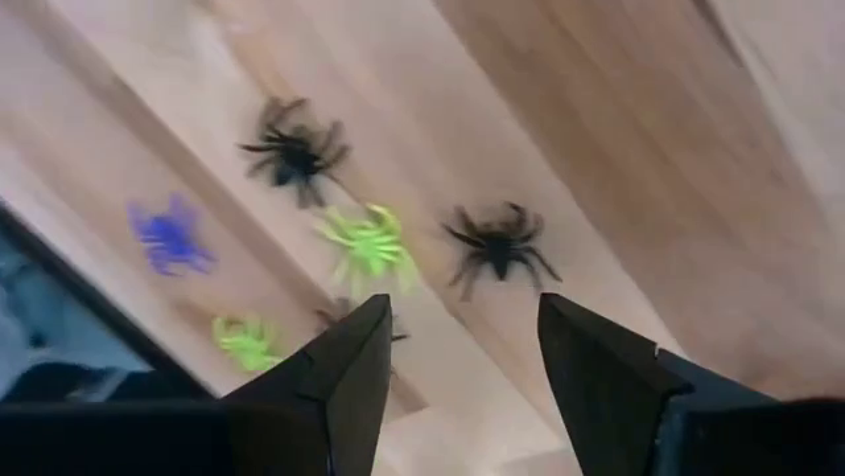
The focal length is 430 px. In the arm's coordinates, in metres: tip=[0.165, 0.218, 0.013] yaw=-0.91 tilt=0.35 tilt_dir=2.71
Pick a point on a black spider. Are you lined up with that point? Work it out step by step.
Black spider: pixel (498, 243)
Going straight down, the gripper lands at: (490, 263)
Gap right in the image ≈ 0.001 m
Gap up in the image ≈ 0.007 m
Image right, in the arm's axes = (cos(yaw), sin(yaw)) = (cos(-0.91), sin(-0.91)) = (0.614, -0.790)
Image up, in the arm's axes = (-sin(yaw), cos(yaw)) = (0.790, 0.614)
Move = gap right * image right + gap up * image up = 0.001 * (0.614, -0.790) + 0.007 * (0.790, 0.614) = (0.006, 0.004) m
Target = tip + move = (0.165, 0.218) + (0.006, 0.004) = (0.171, 0.222) m
Distance to move = sqrt(0.006^2 + 0.004^2) = 0.007 m
Lined up (within 0.02 m)? 0.007 < 0.02, so yes
